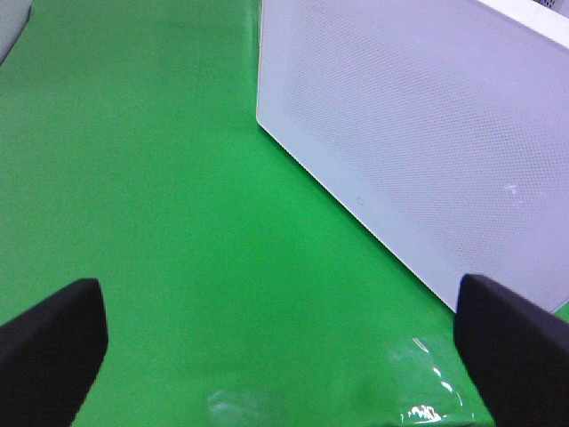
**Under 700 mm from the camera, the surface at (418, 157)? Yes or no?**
yes

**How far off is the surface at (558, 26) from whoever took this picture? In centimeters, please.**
24.8 cm

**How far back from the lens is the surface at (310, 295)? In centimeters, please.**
40.9 cm

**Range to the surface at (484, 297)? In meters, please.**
0.107 m

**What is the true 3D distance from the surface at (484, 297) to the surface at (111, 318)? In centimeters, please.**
34.7 cm

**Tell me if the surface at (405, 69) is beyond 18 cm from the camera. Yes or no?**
yes

